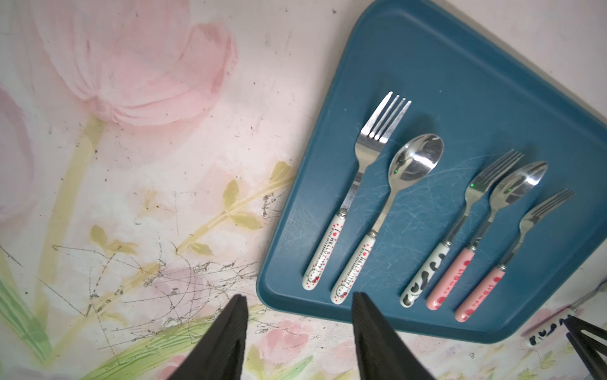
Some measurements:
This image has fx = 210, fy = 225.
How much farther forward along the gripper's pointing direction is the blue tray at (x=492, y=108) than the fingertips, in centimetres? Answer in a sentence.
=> To be level with the blue tray at (x=492, y=108), the gripper must still advance 12.4 cm.
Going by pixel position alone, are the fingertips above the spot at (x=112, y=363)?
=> Yes.
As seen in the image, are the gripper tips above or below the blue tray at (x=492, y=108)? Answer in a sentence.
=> The gripper tips appear below the blue tray at (x=492, y=108) in the image.
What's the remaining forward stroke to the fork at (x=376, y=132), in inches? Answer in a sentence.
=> Depth-wise, along the approach, the fork at (x=376, y=132) lies in front of the fingers by 4.1 in.
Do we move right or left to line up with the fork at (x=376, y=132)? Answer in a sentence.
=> To center on the fork at (x=376, y=132), the arm must translate right.
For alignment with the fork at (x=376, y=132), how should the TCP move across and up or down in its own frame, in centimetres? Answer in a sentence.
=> The in-plane displacement from the gripper axis to the fork at (x=376, y=132) amounts to 5.9 cm to the right and 4.8 cm up.
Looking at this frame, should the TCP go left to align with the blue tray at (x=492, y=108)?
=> no
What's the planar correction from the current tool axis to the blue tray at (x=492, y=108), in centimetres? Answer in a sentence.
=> The sideways and vertical offset from the gripper's axis to the blue tray at (x=492, y=108) is 16.1 cm to the right and 6.2 cm up.
